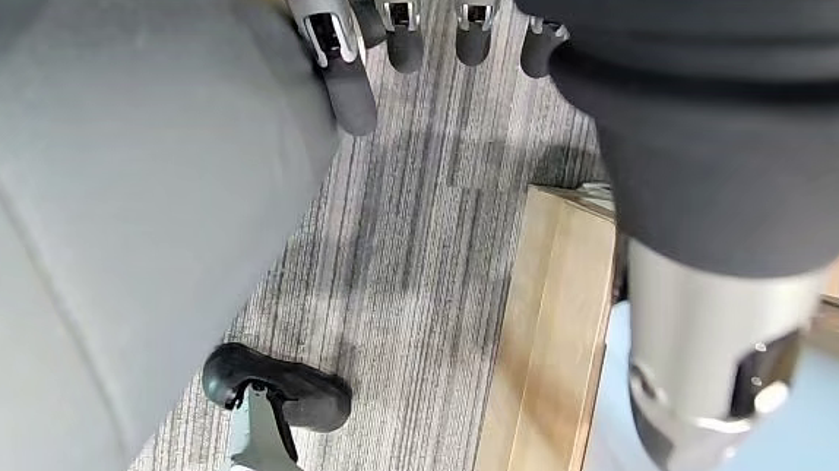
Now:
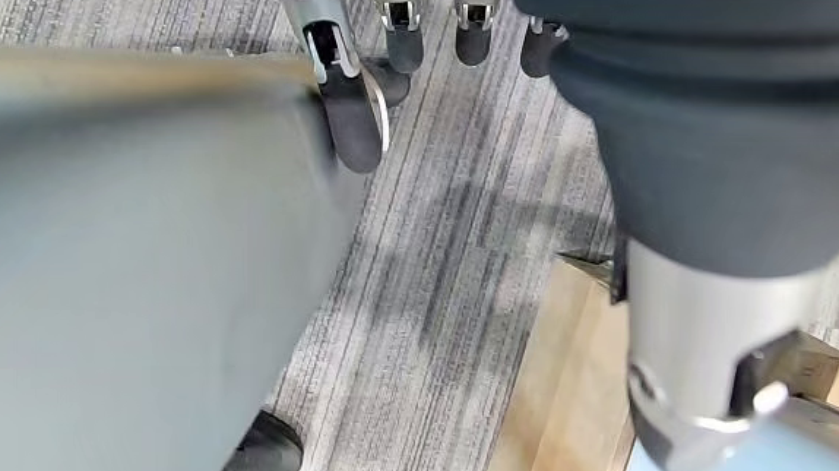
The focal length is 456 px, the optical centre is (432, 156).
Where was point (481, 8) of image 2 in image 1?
on the gripper
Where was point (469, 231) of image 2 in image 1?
[438, 173]
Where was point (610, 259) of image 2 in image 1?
[586, 182]
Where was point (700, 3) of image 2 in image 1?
on the gripper
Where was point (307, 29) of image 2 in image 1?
on the gripper
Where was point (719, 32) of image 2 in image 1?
on the gripper
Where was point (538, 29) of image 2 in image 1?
on the gripper
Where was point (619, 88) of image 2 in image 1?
on the gripper
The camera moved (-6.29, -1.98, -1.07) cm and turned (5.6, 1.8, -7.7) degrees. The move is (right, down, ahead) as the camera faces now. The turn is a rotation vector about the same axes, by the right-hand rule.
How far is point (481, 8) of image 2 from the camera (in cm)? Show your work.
Match in image 1: it moves with the camera, so can't triangulate
Depth by eye ≈ 15.7 cm
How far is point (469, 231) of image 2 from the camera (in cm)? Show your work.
Match in image 1: (438, 173)
Lens distortion: small
With the camera's turn undone = (438, 173) rotated by (-5.6, -1.8, 7.7) degrees = (418, 218)
Shift in x = 418 − 469 = -51 px
Pixels from centre = 418 − 432 = -14 px
Depth = (focal length × move right − pixels from centre × move ahead) ÷ shift = (456 × (-6.29) − (-14) × (-1.07)) ÷ (-51) = (-2868.24 − 14.98) ÷ (-51) = -2883.22 ÷ (-51) = 56.5 cm
